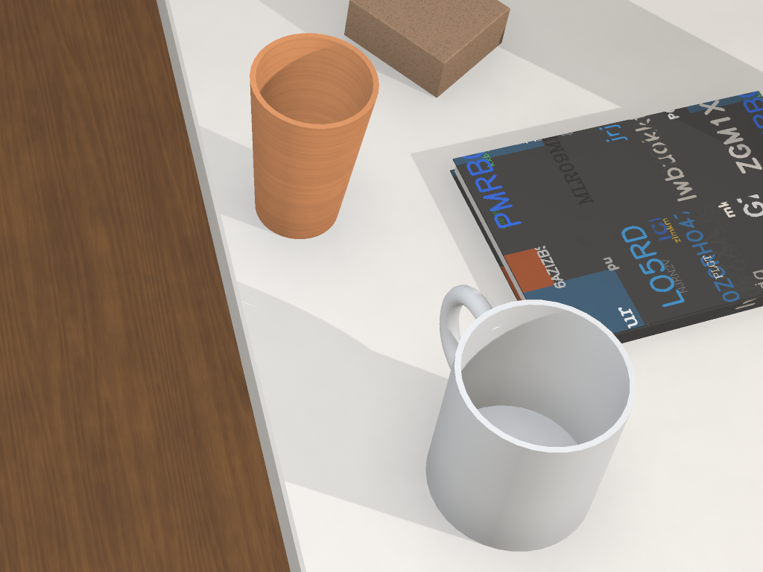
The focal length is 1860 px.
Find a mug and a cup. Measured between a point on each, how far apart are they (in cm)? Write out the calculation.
Mug: at (531, 399), depth ~ 95.5 cm
Cup: at (302, 152), depth ~ 94.7 cm
Difference across the image ~ 17.2 cm
Depth difference = 95.5 - 94.7 = 0.8 cm
Distance = sqrt(difference across the image**2 + depth difference**2) = sqrt(17.2**2 + 0.8**2) = 17.2 cm
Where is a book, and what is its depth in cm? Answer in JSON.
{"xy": [631, 216], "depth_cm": 104.1}
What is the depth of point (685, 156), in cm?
107.3
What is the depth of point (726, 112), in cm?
109.9
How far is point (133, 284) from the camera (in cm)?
206.3
